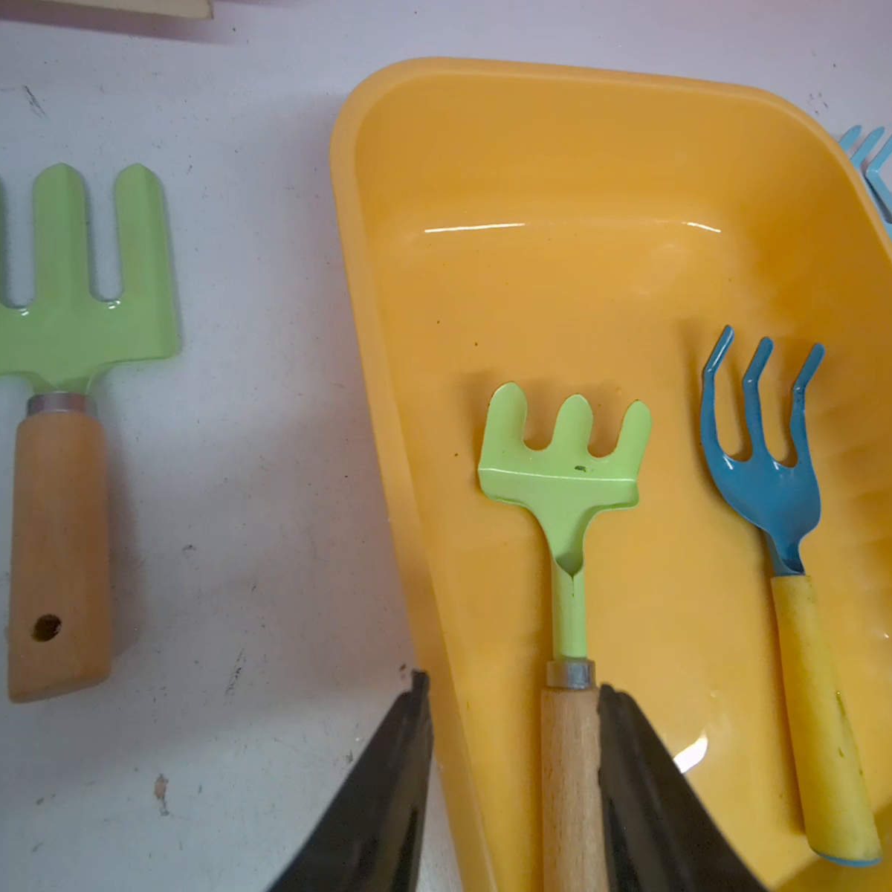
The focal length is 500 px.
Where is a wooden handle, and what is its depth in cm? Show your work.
Location: (59, 596)
Opposite edges: (58, 694), (63, 411)
Apparent size = sqrt((63 - 58)^2 + (694 - 411)^2) = 283 px
True size: about 8.0 cm
Distance from the camera = focal length * true size / apparent size = 500 * 8.0 / 283 = 14.1 cm
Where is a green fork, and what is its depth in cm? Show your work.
Location: (55, 342)
Opposite edges: (56, 695), (60, 164)
Apparent size = sqrt((60 - 56)^2 + (695 - 164)^2) = 531 px
True size: about 18.5 cm
Distance from the camera = focal length * true size / apparent size = 500 * 18.5 / 531 = 17.4 cm
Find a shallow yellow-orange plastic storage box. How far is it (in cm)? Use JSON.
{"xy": [575, 215], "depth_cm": 26.5}
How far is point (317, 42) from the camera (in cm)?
26.0
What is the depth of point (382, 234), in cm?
22.6
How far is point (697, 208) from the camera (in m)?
0.29
